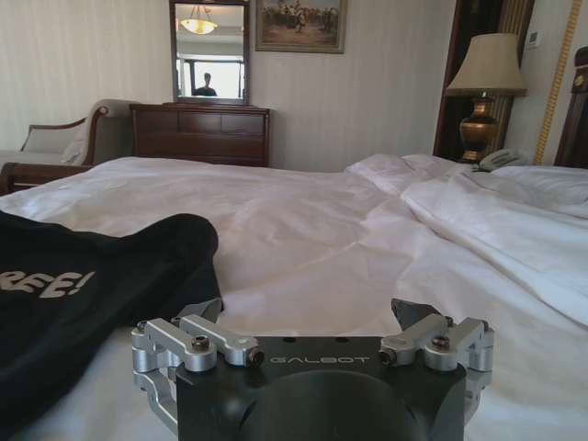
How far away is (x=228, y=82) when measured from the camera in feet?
10.709

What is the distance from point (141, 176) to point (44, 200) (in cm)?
31.7

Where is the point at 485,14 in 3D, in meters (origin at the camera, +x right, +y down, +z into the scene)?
(1.600, -1.696, 2.894)

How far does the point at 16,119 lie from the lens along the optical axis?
342.9 cm

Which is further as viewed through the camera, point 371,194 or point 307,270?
point 371,194

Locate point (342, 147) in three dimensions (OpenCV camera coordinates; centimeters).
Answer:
(51.0, -71.8, 343.1)

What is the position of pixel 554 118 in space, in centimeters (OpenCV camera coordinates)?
(134.4, -52.5, 180.0)

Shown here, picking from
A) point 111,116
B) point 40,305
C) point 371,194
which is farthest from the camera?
point 111,116

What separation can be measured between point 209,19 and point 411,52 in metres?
1.798

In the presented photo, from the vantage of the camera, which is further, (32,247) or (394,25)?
(394,25)

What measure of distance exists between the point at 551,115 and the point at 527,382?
6.539 feet

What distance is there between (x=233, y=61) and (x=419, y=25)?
165.6 cm

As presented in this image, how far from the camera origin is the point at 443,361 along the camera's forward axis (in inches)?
4.93

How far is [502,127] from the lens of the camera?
7.337 ft

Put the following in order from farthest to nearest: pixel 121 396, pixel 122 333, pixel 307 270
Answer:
1. pixel 307 270
2. pixel 122 333
3. pixel 121 396

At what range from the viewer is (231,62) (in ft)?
10.522

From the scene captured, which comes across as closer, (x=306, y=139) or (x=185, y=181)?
(x=185, y=181)

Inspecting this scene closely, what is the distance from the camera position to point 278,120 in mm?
3379

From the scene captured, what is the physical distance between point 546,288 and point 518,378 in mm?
199

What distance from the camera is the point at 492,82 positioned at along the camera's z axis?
6.350ft

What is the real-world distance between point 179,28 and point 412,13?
2.025m

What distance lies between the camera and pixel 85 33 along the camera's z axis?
10.482ft

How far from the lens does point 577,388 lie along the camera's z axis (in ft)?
1.028
